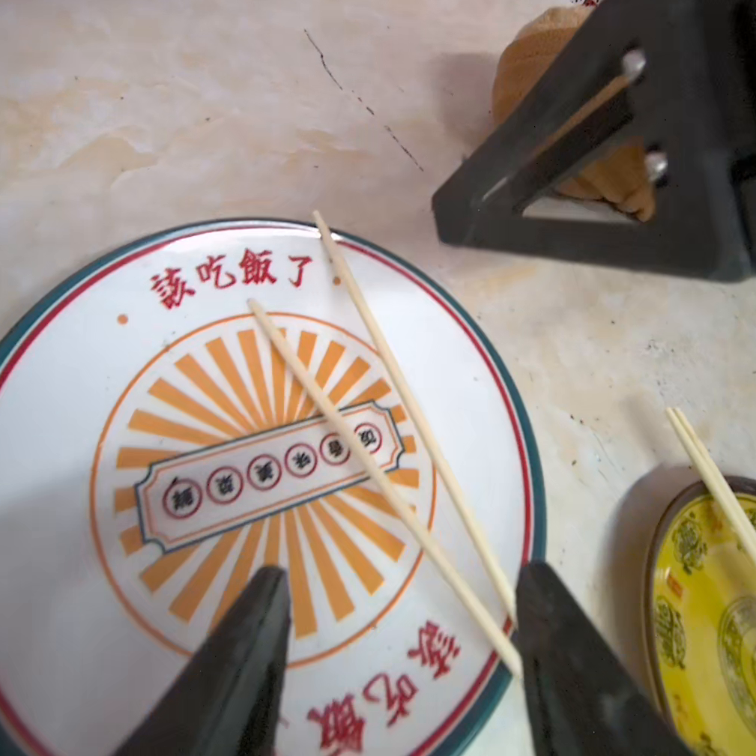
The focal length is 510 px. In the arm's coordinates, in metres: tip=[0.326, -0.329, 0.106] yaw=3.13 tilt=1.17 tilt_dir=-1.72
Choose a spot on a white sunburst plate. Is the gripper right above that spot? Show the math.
White sunburst plate: at (144, 467)
Going straight down, the gripper lands at: (314, 654)
Error right in the picture ≈ -0.066 m
Error up in the picture ≈ 0.049 m
Picture right, in the arm's axes = (cos(yaw), sin(yaw)) = (cos(3.13), sin(3.13)) = (-1.000, 0.012)
Picture up, in the arm's axes = (-sin(yaw), cos(yaw)) = (-0.012, -1.000)
Move = error right × picture right + error up × picture up = -0.066 × (-1.000, 0.012) + 0.049 × (-0.012, -1.000) = (0.065, -0.050) m
Goal = tip + move = (0.326, -0.329) + (0.065, -0.050) = (0.391, -0.379) m
Length of the move = √(0.065² + (-0.050)²) = 0.082 m
Lined up (within 0.02 m)? 0.082 ≥ 0.02, so no
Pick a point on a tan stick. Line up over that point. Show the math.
Tan stick: at (504, 648)
Going straight down, the gripper lands at: (314, 654)
Error right in the picture ≈ 0.060 m
Error up in the picture ≈ 0.002 m
Picture right, in the arm's axes = (cos(yaw), sin(yaw)) = (cos(3.13), sin(3.13)) = (-1.000, 0.012)
Picture up, in the arm's axes = (-sin(yaw), cos(yaw)) = (-0.012, -1.000)
Move = error right × picture right + error up × picture up = 0.060 × (-1.000, 0.012) + 0.002 × (-0.012, -1.000) = (-0.060, -0.001) m
Goal = tip + move = (0.326, -0.329) + (-0.060, -0.001) = (0.266, -0.330) m
Length of the move = √((-0.060)² + (-0.001)²) = 0.060 m
Lined up already (within 0.02 m)? 0.060 ≥ 0.02, so no
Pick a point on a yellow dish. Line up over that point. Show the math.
Yellow dish: at (744, 697)
Going straight down, the gripper lands at: (314, 654)
Error right in the picture ≈ 0.174 m
Error up in the picture ≈ -0.008 m
Picture right, in the arm's axes = (cos(yaw), sin(yaw)) = (cos(3.13), sin(3.13)) = (-1.000, 0.012)
Picture up, in the arm's axes = (-sin(yaw), cos(yaw)) = (-0.012, -1.000)
Move = error right × picture right + error up × picture up = 0.174 × (-1.000, 0.012) + (-0.008) × (-0.012, -1.000) = (-0.174, 0.010) m
Goal = tip + move = (0.326, -0.329) + (-0.174, 0.010) = (0.152, -0.319) m
Length of the move = √((-0.174)² + 0.010²) = 0.174 m
Lined up already (within 0.02 m)? 0.174 ≥ 0.02, so no
